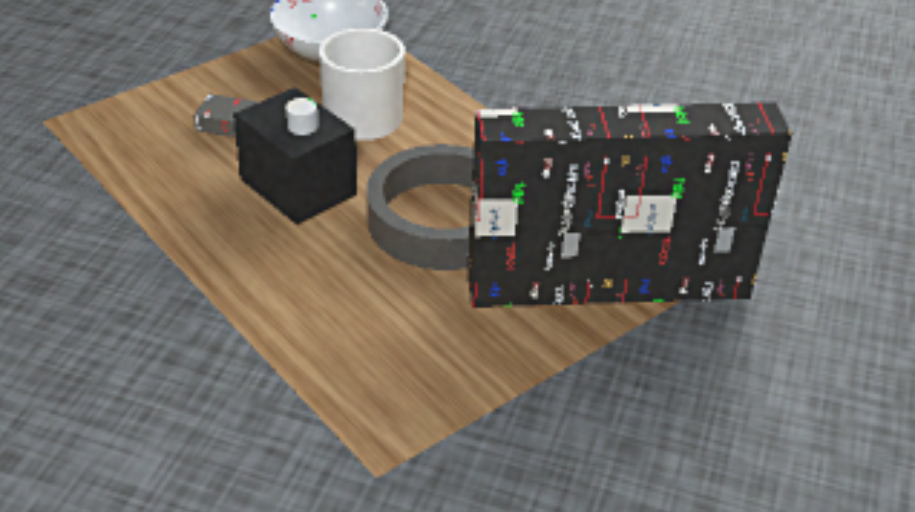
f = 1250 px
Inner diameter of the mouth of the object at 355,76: 0.051 m
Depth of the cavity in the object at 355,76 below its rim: 0.052 m
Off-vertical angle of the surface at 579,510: 90°
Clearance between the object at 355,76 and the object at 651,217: 0.150 m
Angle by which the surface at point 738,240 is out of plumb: 0°
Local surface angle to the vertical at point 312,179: 0°
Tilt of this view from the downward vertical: 50°
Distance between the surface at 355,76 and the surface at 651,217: 0.233 m
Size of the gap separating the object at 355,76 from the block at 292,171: 0.030 m
